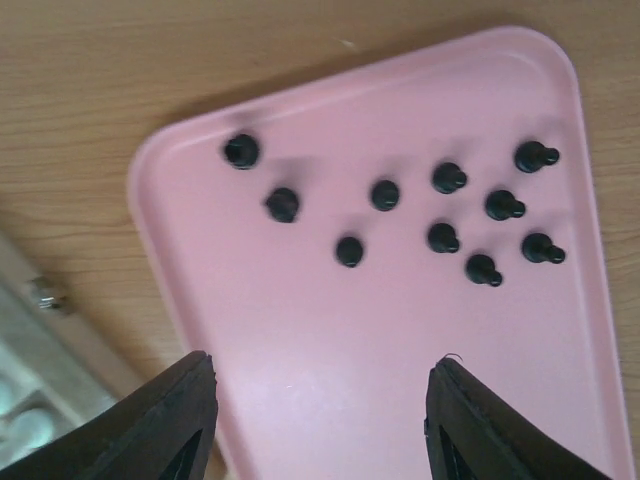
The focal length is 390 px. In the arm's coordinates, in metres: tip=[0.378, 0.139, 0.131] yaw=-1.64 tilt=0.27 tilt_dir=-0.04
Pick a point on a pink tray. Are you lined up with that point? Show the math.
Pink tray: at (325, 349)
Where the gripper would land: (328, 264)
Error right in the picture ≈ -0.002 m
Error up in the picture ≈ -0.049 m
Picture right, in the arm's axes = (cos(yaw), sin(yaw)) = (cos(-1.64), sin(-1.64)) = (-0.069, -0.998)
Picture up, in the arm's axes = (-sin(yaw), cos(yaw)) = (0.998, -0.069)
Move = error right × picture right + error up × picture up = -0.002 × (-0.069, -0.998) + (-0.049) × (0.998, -0.069) = (-0.049, 0.005) m
Target = tip + move = (0.378, 0.139) + (-0.049, 0.005) = (0.329, 0.144) m
Distance to move = √((-0.049)² + 0.005²) = 0.049 m
Lined up (within 0.02 m)? 0.049 ≥ 0.02, so no
